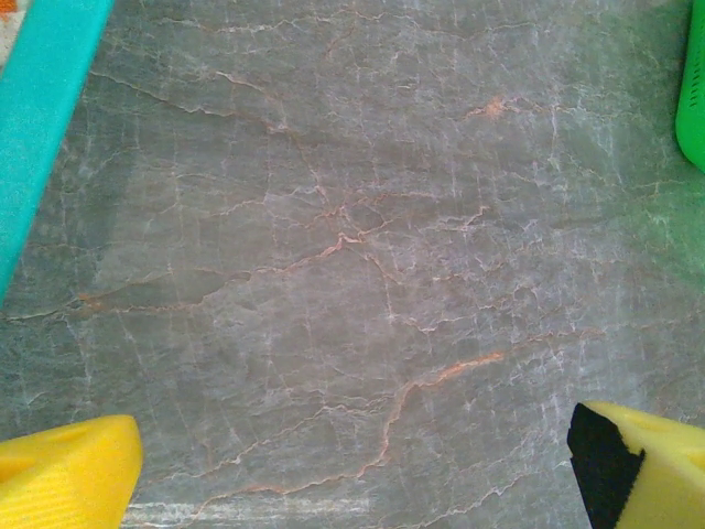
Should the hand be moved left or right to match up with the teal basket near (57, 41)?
left
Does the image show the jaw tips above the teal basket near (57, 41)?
no
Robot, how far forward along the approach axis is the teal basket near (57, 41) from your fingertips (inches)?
1.3 inches
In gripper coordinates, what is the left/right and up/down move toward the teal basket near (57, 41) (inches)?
2.5 inches to the left, 3.0 inches up
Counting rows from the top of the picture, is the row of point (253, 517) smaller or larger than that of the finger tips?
larger
